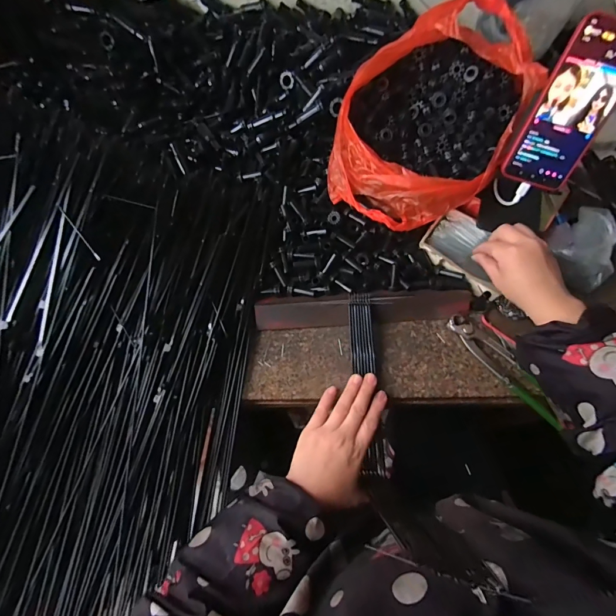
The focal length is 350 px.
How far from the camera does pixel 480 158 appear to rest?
462mm

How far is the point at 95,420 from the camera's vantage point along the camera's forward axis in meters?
0.382

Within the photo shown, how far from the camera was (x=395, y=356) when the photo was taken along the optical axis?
452 millimetres

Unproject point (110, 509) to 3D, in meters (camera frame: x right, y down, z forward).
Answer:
(-0.206, 0.210, 0.360)

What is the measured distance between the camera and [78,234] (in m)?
0.401

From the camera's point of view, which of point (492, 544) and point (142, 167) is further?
point (142, 167)

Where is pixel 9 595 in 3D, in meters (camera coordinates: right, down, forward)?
(-0.288, 0.277, 0.333)

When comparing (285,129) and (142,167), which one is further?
(285,129)

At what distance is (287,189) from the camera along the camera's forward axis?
0.490 metres

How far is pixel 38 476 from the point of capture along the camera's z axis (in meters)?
0.359

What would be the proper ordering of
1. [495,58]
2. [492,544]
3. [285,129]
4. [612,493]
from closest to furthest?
1. [492,544]
2. [612,493]
3. [495,58]
4. [285,129]

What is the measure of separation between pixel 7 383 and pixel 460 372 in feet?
1.701

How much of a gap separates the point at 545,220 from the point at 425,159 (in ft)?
0.622

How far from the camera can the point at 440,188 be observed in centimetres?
44.5

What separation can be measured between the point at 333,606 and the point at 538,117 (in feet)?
1.717

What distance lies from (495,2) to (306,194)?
32.2 centimetres

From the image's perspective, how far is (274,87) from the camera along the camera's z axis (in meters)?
0.563

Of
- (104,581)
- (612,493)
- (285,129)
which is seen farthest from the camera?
(285,129)

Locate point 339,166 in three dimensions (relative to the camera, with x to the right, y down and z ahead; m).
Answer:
(0.044, -0.199, 0.486)

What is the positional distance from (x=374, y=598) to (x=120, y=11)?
0.836m

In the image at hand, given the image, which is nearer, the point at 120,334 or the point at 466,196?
the point at 120,334

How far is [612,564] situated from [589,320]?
0.209 m

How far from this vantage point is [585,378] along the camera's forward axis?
33.1 cm
